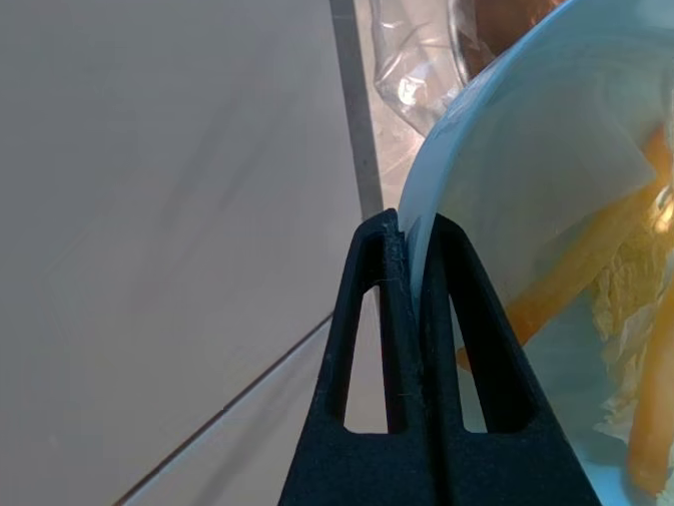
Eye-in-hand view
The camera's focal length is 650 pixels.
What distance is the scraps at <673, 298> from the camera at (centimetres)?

14.9 cm.

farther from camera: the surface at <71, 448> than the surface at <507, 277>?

Yes.

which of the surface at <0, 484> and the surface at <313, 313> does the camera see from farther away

The surface at <313, 313>.

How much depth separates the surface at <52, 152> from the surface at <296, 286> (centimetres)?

18.8 cm.

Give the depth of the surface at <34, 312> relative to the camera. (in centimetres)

24.4 cm.

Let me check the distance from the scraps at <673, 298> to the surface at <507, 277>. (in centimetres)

3.9 cm.

